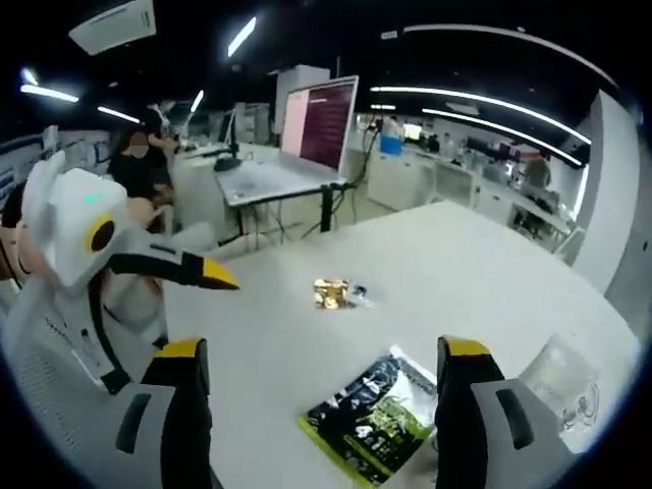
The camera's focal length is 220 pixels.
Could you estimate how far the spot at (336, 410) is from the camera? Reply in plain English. From the lens, the spot at (336, 410) is about 18.0 cm away.
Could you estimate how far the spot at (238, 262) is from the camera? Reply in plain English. From the lens, the spot at (238, 262) is about 40.5 cm away.
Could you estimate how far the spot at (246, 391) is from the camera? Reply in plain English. From the lens, the spot at (246, 391) is about 19.1 cm away.
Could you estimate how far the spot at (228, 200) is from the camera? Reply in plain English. From the lens, the spot at (228, 200) is about 36.4 cm away.
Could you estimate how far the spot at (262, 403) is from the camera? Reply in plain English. From the lens, the spot at (262, 403) is about 18.1 cm away.
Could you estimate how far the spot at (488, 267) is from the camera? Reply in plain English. From the lens, the spot at (488, 267) is about 43.4 cm away.
